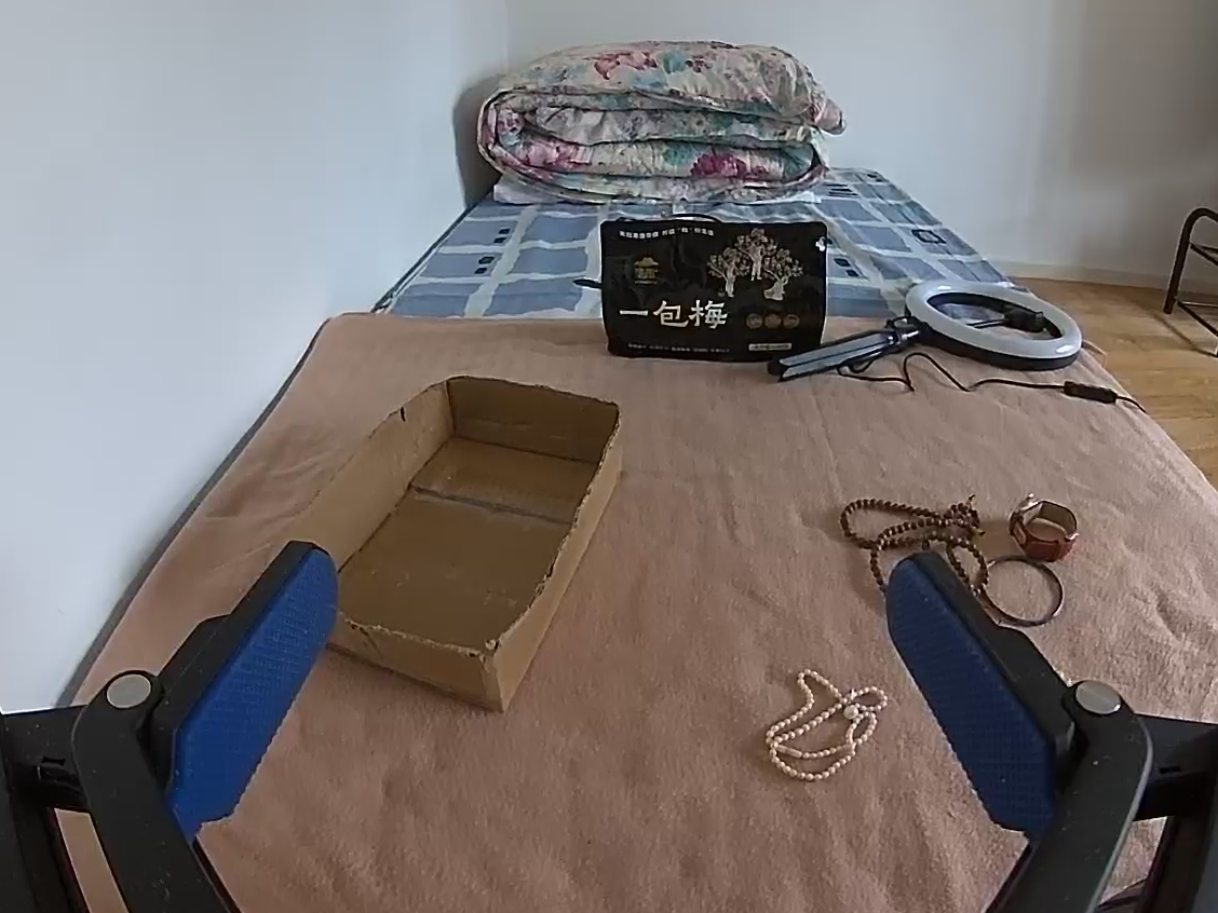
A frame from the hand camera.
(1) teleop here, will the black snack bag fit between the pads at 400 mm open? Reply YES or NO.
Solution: YES
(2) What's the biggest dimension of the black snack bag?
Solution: 237 mm
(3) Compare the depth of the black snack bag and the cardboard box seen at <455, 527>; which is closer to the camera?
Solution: The cardboard box
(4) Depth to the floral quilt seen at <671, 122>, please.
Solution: 1290 mm
